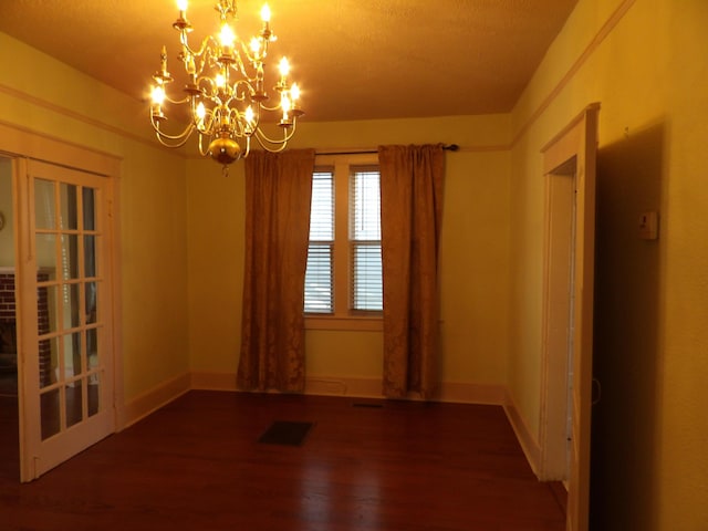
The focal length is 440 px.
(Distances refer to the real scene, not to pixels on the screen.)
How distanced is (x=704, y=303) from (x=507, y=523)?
5.78 ft

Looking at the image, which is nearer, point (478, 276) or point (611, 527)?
point (611, 527)

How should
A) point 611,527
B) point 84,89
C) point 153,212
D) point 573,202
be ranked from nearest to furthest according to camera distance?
1. point 611,527
2. point 573,202
3. point 84,89
4. point 153,212

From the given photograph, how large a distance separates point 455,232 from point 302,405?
2.20 m

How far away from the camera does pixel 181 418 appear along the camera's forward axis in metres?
3.81

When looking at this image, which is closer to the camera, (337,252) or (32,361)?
(32,361)

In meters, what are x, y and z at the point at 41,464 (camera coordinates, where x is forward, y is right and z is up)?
(2.84, -2.03, -1.29)

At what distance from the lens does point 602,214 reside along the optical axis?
1.92m

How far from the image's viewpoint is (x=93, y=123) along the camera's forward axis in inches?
128

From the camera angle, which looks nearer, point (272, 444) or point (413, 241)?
point (272, 444)

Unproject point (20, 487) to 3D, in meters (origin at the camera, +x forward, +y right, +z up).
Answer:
(2.71, -2.07, -1.38)

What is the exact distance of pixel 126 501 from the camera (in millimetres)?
2592

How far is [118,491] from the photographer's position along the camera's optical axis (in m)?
2.69

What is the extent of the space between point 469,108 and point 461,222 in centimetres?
104

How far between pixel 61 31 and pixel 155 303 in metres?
2.28

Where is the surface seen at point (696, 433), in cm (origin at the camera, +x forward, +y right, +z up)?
(125, 98, -48)

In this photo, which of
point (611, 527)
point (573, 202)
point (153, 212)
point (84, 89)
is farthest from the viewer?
point (153, 212)

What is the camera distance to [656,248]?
1.48m

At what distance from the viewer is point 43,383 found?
9.50ft

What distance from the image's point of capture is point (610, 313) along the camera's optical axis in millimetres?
1836

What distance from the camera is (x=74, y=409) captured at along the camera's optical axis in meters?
3.15

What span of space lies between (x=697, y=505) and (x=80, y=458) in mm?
3521

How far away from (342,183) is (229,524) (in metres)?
3.02
